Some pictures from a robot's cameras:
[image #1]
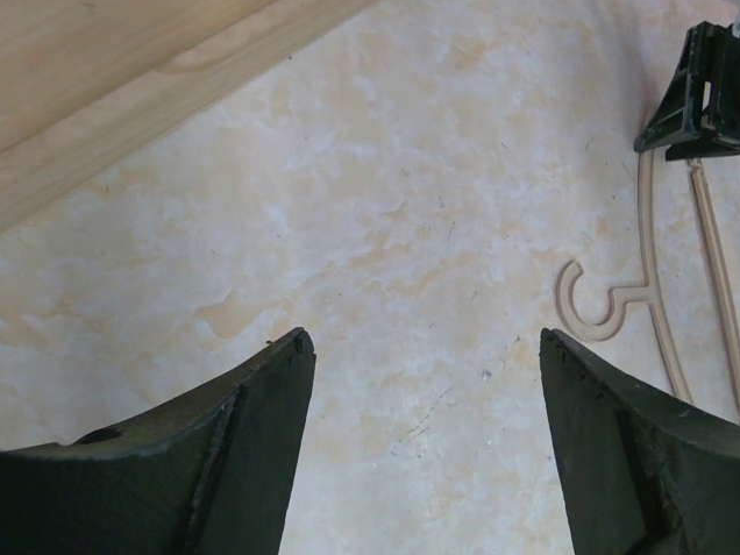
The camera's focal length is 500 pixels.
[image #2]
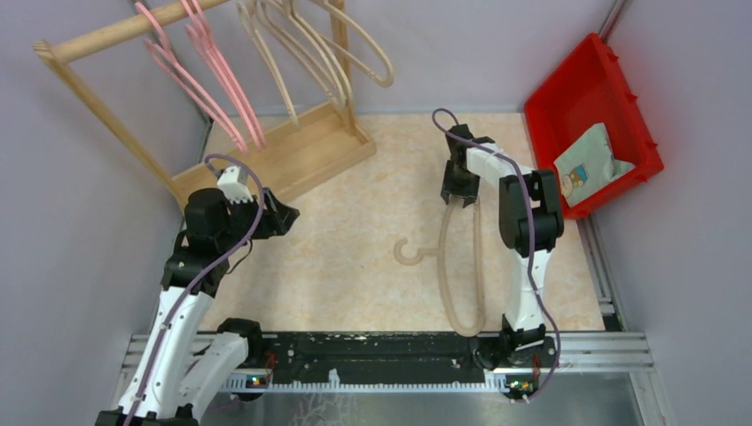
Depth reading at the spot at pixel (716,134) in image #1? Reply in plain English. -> 16.4 inches.
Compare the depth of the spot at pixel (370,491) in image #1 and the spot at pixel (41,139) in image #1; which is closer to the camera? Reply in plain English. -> It's the spot at pixel (41,139) in image #1.
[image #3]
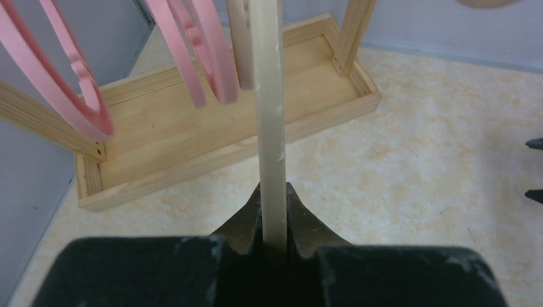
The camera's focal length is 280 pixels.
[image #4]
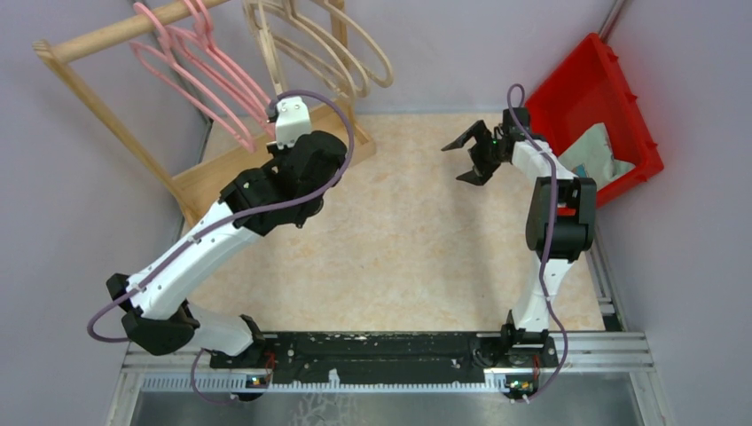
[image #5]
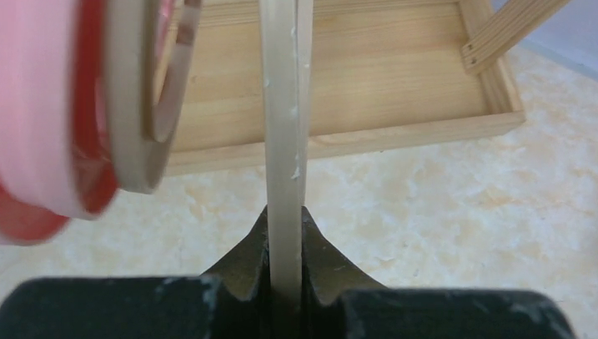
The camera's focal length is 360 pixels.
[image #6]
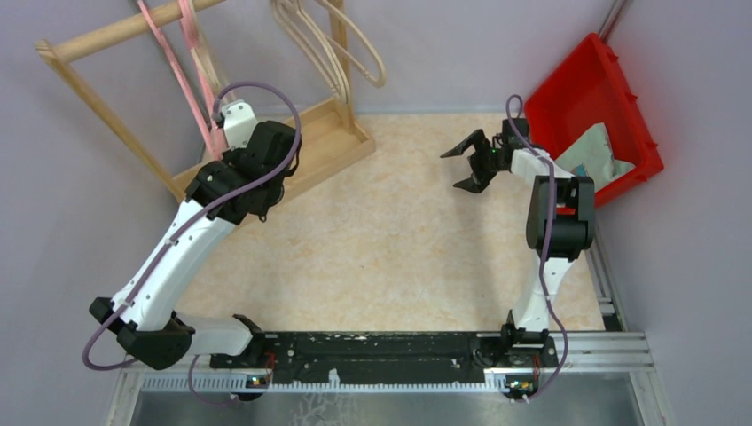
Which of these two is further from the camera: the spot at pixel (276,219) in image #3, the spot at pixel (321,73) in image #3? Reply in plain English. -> The spot at pixel (321,73) in image #3 is the farther one.
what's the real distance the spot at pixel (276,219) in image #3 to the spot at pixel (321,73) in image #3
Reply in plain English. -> 21.7 inches or so.
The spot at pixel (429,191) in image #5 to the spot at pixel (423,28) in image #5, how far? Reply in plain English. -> Close to 9.9 inches.
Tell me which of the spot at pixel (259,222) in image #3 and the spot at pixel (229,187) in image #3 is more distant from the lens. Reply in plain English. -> The spot at pixel (229,187) in image #3 sits farther back.
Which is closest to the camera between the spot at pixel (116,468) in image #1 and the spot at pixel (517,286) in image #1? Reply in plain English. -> The spot at pixel (116,468) in image #1 is nearer.
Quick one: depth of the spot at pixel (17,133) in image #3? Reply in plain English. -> Around 18.0 inches.
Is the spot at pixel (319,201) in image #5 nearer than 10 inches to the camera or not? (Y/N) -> N
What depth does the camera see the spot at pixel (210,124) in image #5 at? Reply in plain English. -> Depth: 19.3 inches.
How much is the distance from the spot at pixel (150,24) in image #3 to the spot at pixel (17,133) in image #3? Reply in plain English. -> About 15.7 inches, straight-line.
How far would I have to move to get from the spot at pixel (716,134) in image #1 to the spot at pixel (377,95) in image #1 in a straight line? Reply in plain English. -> Just about 12.0 inches.
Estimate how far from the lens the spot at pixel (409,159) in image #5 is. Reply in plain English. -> 19.9 inches.
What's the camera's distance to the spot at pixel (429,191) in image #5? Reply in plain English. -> Estimated at 19.5 inches.
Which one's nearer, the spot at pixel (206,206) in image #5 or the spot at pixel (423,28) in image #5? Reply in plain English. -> It looks like the spot at pixel (206,206) in image #5 is nearer.
